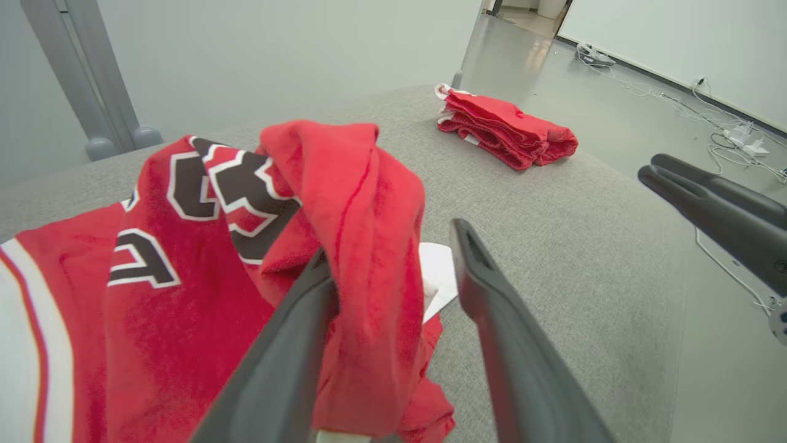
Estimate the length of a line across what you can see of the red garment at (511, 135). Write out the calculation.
Real size ~ 17.3 cm
Endpoints: (444, 106), (560, 157)
Apparent size = sqrt((560 - 444)**2 + (157 - 106)**2) = 127 px
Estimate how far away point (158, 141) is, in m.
0.53
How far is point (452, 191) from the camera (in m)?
0.31
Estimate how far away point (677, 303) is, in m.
0.28
